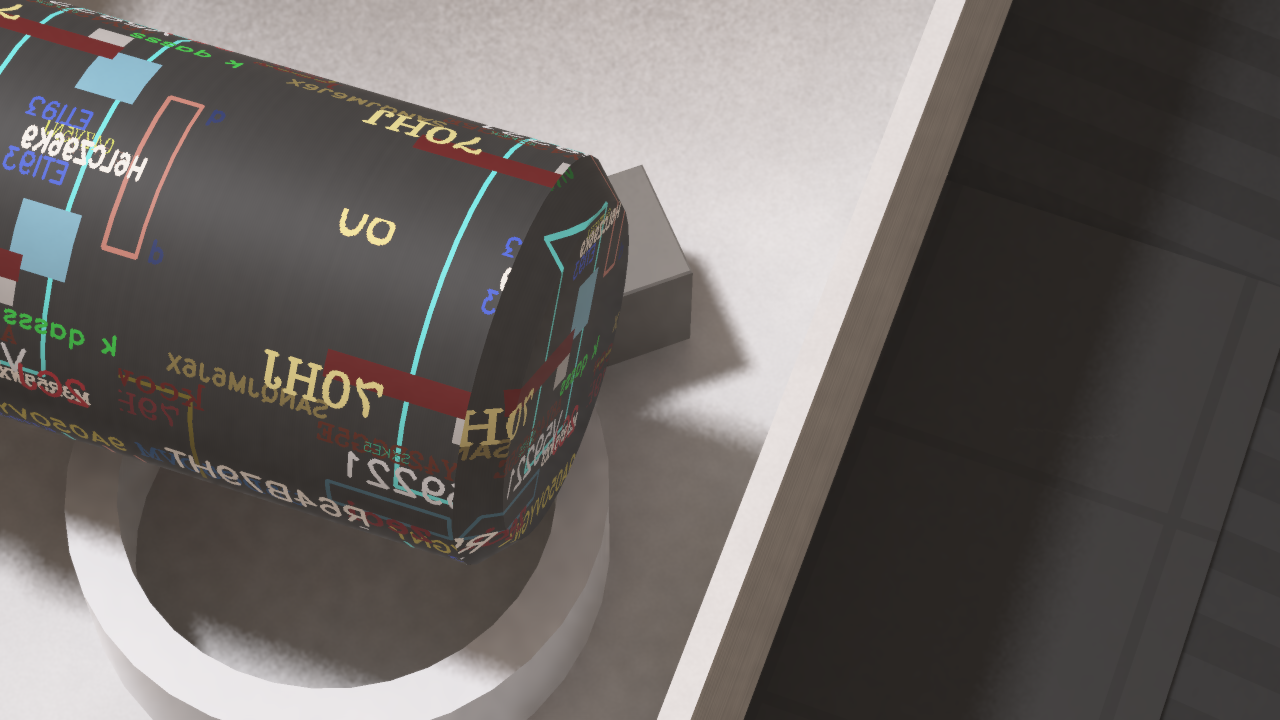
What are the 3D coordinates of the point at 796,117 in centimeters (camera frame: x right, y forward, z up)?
(3.0, 60.9, 4.7)

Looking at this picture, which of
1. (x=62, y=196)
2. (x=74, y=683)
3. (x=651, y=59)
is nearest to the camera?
(x=62, y=196)

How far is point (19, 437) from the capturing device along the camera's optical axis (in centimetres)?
57.5

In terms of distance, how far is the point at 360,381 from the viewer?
19.07 inches

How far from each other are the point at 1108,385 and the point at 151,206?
19.0 cm

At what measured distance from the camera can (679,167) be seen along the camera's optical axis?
604 mm

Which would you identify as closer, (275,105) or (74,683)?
(275,105)

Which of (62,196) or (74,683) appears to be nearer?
(62,196)

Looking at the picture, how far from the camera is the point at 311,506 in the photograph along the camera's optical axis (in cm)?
50.7

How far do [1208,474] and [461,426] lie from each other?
16.2cm

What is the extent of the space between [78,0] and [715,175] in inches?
5.17

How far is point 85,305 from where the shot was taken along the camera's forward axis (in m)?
0.494

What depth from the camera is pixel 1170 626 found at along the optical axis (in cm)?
56.2

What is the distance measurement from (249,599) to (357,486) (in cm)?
7.4

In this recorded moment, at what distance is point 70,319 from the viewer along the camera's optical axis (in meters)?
0.495

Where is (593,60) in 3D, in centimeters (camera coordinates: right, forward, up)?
(-0.9, 61.6, 5.8)

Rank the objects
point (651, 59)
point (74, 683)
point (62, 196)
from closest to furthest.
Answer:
point (62, 196), point (74, 683), point (651, 59)

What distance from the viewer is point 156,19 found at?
61.9 cm

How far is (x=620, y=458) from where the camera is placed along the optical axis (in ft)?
1.884

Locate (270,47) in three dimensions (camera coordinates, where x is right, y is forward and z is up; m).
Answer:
(-0.072, 0.617, 0.061)

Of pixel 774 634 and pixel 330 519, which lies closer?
pixel 330 519

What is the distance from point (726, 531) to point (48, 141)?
145 mm
